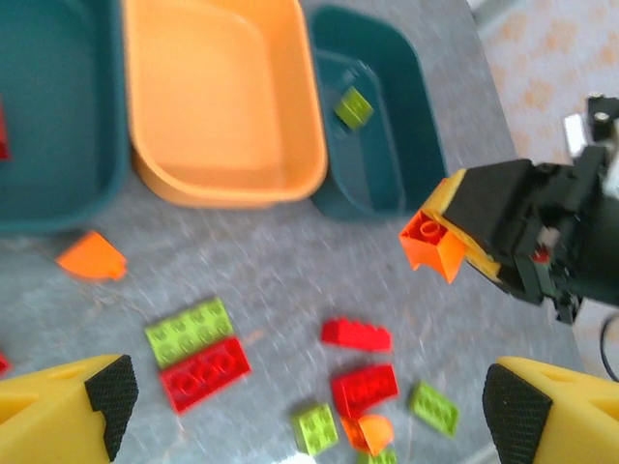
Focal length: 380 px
<question>How far is the red plate near (203,372) in front of your fingers, counting only the gripper's forward direction, in centimeters?</question>
<answer>14.6 centimetres.</answer>
<question>How far is the slim red brick near (356,333) in front of your fingers, counting only the gripper's forward direction, in centimeters?</question>
<answer>21.2 centimetres.</answer>
<question>How far is the orange wedge near (93,258) in front of your fingers, counting only the gripper's forward direction, in centimeters?</question>
<answer>15.7 centimetres.</answer>
<question>How far is the wider red brick near (366,389) in front of your fingers, counting only the gripper's forward direction, in centimeters?</question>
<answer>19.4 centimetres.</answer>
<question>How far is the green square brick near (314,427) in front of your fingers, counting only the gripper's forward direction, in centimeters?</question>
<answer>15.1 centimetres.</answer>
<question>How far is the yellow-green plate near (189,331) in front of your fingers, counting only the gripper's forward direction, in centimeters?</question>
<answer>16.8 centimetres.</answer>
<question>gap between jaw tips and the orange tray near (221,96), in centimeters?</question>
<answer>34.7 centimetres.</answer>
